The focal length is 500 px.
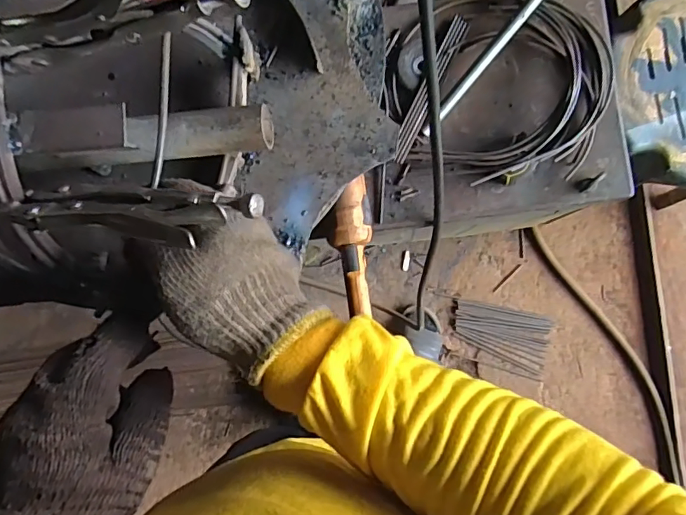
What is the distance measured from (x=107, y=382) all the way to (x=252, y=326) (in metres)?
0.097

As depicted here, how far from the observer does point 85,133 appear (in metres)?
0.307

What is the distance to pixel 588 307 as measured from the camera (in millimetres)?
1154

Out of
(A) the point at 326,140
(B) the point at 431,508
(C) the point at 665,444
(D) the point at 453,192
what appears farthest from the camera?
(C) the point at 665,444

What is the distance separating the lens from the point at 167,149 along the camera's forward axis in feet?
1.184

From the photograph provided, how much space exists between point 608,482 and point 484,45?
0.597m

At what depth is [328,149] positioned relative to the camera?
0.389 metres

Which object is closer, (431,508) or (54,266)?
(431,508)

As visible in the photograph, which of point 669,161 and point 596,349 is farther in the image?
point 596,349

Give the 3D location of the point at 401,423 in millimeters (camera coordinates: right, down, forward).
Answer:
(31, 87, 266)

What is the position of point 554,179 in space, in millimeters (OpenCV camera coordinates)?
(286, -105, 674)

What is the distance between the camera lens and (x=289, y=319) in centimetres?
27.9

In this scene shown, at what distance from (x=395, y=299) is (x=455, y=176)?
1.807ft

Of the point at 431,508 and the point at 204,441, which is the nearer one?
the point at 431,508

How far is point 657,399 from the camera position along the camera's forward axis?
3.675ft

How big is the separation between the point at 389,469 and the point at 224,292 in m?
0.131

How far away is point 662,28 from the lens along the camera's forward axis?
769mm

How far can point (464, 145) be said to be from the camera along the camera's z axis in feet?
2.267

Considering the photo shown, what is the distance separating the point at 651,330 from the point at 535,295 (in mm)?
261

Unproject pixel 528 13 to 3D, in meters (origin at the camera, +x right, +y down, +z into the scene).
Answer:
(0.242, -0.318, 0.646)

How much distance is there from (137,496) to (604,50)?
2.351 feet

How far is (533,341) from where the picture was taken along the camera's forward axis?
1.173 m

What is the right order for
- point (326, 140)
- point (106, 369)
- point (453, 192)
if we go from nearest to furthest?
point (106, 369) < point (326, 140) < point (453, 192)
